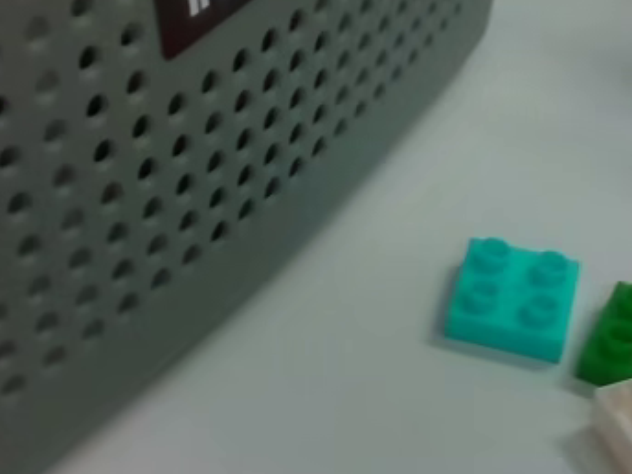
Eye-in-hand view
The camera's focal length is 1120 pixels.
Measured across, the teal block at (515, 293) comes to 3.1 centimetres.
